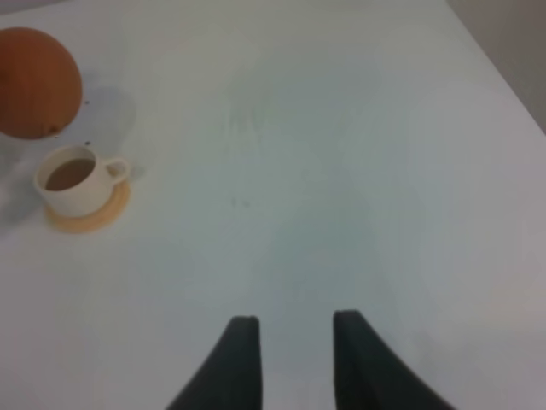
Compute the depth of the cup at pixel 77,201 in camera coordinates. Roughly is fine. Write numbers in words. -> Forty-five centimetres.
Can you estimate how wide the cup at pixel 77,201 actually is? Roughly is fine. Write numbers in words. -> Six centimetres.
